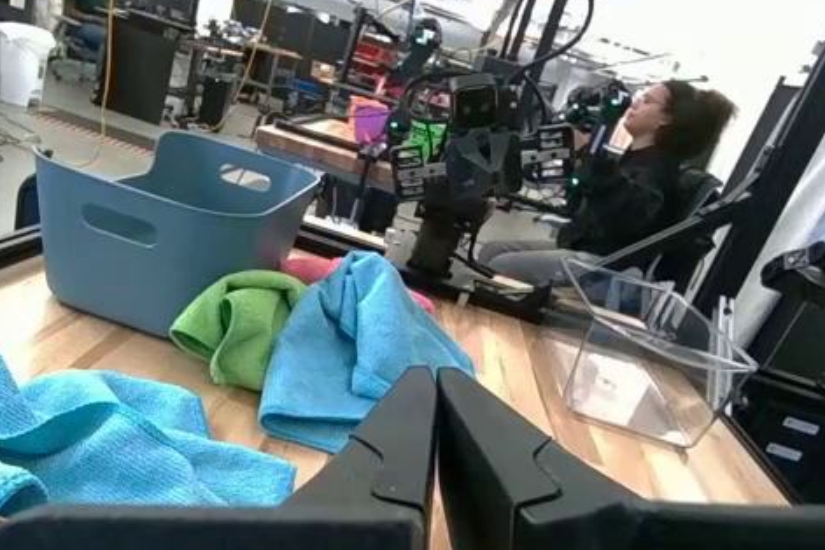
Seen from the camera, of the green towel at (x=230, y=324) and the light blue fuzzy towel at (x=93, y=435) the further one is the green towel.
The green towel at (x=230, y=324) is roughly 6.5 cm across.
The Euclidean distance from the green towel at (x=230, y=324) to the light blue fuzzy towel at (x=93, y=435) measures 16.6 cm.
